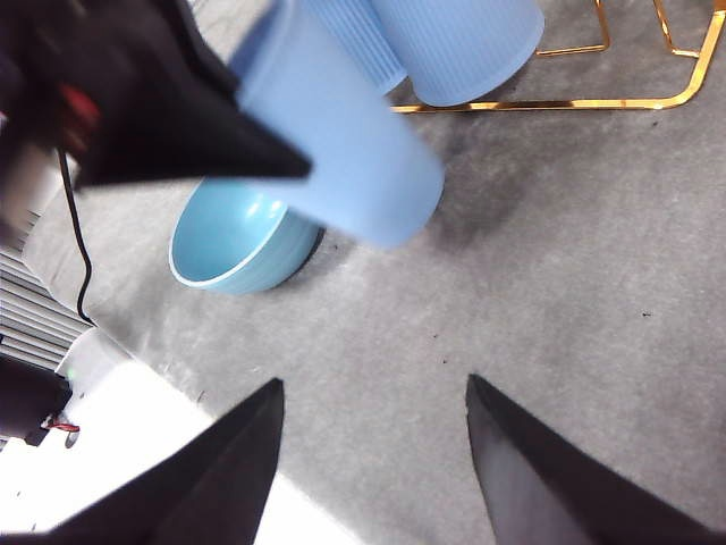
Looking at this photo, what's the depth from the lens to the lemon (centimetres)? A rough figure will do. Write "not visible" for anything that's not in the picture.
not visible

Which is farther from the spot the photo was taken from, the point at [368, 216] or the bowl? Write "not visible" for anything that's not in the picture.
That would be the bowl.

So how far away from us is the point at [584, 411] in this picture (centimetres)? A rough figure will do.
It's roughly 22 cm from the lens.

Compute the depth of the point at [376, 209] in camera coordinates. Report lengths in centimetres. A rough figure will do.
About 21 cm.

